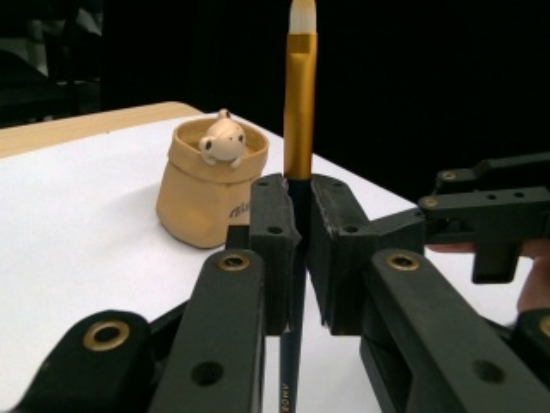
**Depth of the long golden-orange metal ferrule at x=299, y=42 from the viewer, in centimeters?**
8.1 centimeters

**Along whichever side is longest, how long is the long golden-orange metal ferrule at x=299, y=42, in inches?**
1.3 inches

